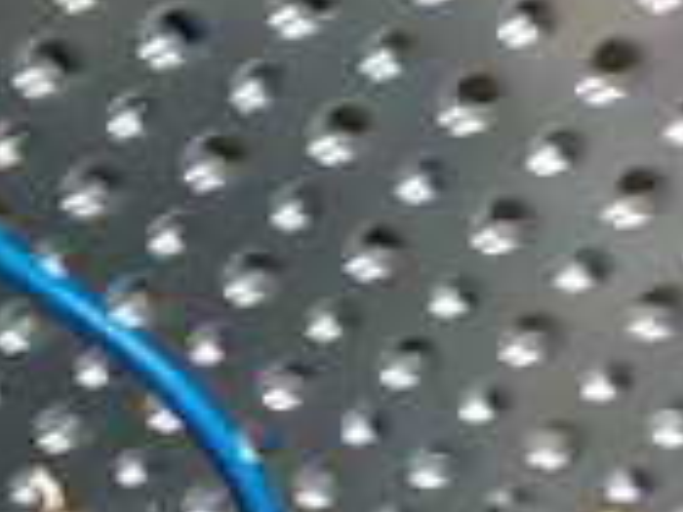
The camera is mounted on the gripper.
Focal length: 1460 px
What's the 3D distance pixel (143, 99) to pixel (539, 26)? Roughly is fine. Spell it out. six centimetres
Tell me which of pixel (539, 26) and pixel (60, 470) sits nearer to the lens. pixel (539, 26)
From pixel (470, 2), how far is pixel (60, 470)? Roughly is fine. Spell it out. eleven centimetres
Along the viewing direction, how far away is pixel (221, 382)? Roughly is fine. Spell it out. twenty-four centimetres
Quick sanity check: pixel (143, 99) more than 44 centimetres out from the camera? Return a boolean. false
